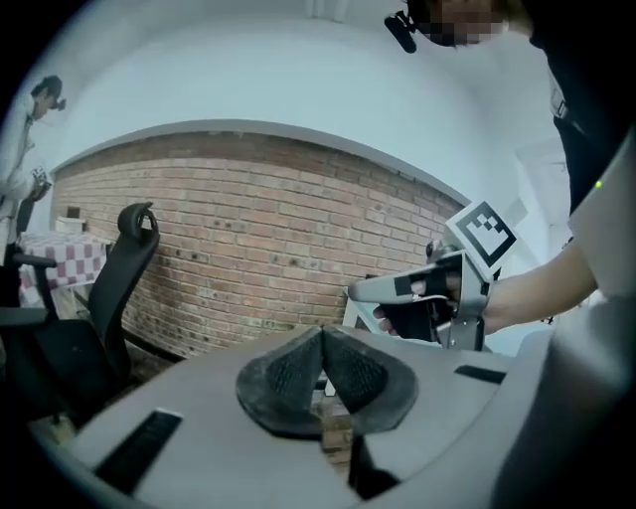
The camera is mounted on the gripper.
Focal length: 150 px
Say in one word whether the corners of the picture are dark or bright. Dark
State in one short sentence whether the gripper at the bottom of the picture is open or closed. The gripper's fingers are touching at their tips, so it looks closed.
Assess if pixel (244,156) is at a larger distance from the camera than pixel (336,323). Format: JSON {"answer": false}
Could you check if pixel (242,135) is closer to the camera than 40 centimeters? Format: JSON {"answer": false}
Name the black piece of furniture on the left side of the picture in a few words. A black office chair
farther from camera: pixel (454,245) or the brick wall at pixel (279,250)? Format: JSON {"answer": "brick wall at pixel (279,250)"}
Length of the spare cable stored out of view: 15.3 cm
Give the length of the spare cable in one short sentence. The spare cable is 15.3 cm long.
